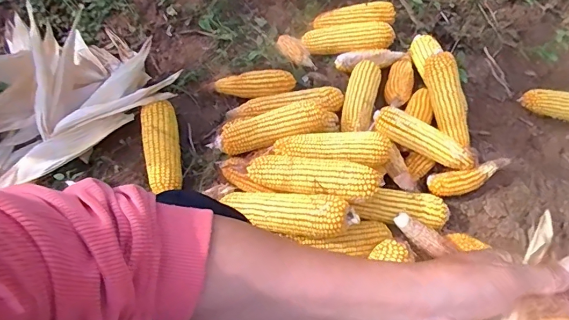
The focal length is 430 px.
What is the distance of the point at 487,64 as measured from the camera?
3.229 ft

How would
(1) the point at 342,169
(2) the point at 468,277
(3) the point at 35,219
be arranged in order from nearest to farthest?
(3) the point at 35,219
(2) the point at 468,277
(1) the point at 342,169

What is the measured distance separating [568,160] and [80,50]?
1.06m

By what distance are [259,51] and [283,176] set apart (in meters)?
0.36

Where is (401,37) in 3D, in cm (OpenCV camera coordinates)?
(27.0, -28.3, 97.7)

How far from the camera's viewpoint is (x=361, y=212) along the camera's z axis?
723 millimetres

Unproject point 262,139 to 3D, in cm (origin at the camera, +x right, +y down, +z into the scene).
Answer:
(-3.8, -3.5, 73.9)

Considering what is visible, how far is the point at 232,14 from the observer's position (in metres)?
1.00

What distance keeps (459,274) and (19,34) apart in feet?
3.52

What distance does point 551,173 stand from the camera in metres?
0.87

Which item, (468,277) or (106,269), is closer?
(106,269)

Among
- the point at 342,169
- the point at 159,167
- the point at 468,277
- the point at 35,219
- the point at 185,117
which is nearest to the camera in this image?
the point at 35,219

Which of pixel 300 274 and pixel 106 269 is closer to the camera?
pixel 106 269

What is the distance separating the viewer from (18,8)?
105.2 cm

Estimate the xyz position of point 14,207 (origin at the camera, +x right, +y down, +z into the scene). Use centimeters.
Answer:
(-14.1, 2.5, 22.6)

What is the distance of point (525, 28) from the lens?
3.263ft

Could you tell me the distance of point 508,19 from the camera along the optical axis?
3.335ft

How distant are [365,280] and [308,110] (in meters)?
0.48

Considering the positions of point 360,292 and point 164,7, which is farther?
point 164,7

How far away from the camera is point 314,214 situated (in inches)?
25.16

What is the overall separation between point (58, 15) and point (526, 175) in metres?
1.08

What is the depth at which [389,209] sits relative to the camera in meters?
0.73

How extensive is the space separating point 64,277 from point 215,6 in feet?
2.82
